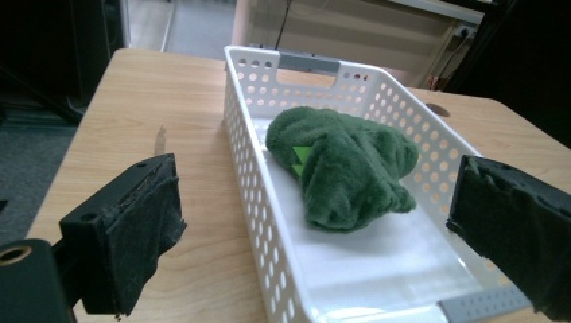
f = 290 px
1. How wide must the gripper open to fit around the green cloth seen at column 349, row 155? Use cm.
The green cloth seen at column 349, row 155: about 12.1 cm.
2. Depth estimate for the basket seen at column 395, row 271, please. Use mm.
It's 242 mm away.
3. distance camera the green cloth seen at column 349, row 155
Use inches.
Looks like 9.4 in.
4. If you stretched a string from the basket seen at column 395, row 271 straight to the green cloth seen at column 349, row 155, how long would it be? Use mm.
Just about 104 mm.
